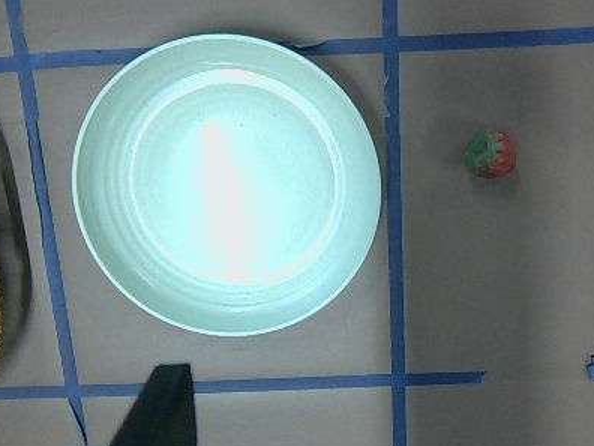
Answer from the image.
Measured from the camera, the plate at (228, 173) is 18.2 inches away.
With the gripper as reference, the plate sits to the left.
